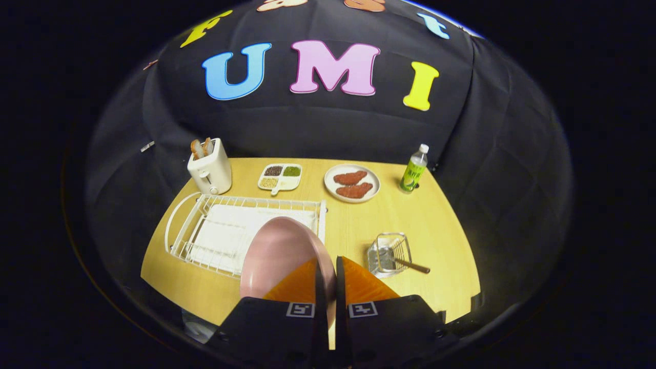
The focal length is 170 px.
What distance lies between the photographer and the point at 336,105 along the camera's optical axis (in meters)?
0.616

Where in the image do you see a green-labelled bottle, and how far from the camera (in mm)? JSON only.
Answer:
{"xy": [413, 170], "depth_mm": 513}

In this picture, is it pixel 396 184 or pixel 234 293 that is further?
pixel 396 184

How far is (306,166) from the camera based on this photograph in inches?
26.50

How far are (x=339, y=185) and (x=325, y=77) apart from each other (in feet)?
1.623

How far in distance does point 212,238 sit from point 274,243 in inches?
12.66

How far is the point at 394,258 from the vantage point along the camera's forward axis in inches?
14.63

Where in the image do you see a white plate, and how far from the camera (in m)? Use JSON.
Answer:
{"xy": [332, 184], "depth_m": 0.587}

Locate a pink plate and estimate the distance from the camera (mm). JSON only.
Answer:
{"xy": [279, 253], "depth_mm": 202}

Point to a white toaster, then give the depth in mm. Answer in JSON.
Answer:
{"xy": [210, 169], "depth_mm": 435}

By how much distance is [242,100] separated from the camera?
538 millimetres

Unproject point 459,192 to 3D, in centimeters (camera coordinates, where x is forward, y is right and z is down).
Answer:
(83.9, 80.2, 0.9)

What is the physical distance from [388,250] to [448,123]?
0.865 meters

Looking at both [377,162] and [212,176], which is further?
[377,162]

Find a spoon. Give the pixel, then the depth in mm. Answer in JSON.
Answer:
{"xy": [407, 263], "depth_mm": 305}

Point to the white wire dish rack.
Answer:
[205,225]

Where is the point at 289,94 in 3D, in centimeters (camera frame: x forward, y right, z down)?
(55.7, -17.1, -44.7)

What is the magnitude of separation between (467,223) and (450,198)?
0.225 meters

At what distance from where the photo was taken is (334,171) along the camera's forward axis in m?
0.633

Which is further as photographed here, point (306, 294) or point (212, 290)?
point (212, 290)

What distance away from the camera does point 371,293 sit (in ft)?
0.265

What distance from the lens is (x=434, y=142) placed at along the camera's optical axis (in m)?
0.810

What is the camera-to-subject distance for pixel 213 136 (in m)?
0.639
